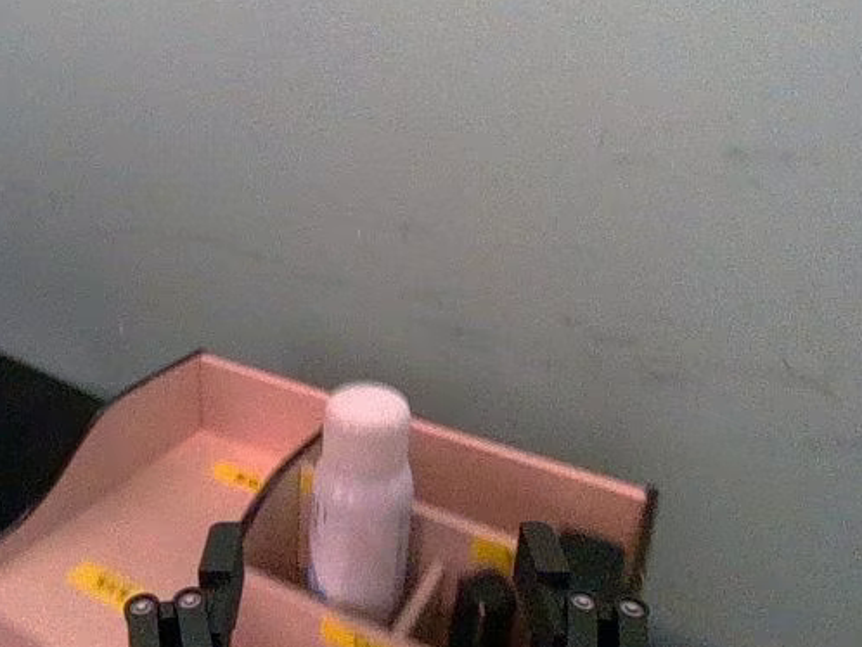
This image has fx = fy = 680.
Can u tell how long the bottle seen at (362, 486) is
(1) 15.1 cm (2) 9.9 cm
2
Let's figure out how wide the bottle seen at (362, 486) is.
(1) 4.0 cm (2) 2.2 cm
1
